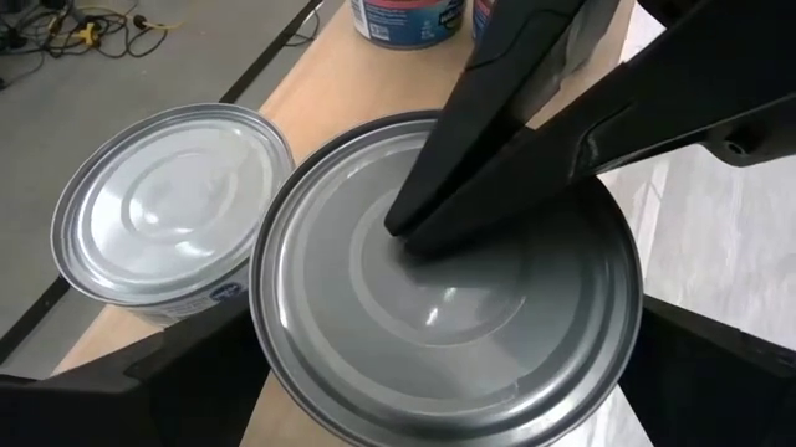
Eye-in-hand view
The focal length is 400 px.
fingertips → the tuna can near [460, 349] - 2.8 centimetres
